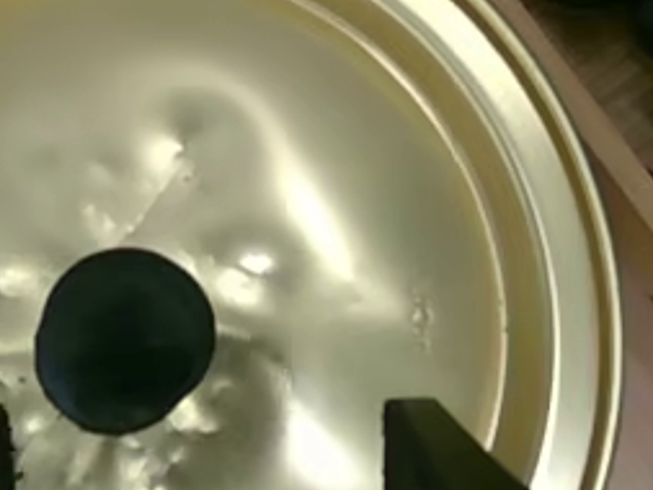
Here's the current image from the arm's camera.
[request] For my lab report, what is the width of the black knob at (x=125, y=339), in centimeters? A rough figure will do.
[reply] 3 cm
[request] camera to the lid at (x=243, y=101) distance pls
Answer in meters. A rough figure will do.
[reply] 0.17 m
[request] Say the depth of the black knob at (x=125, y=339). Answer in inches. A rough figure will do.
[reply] 6 in
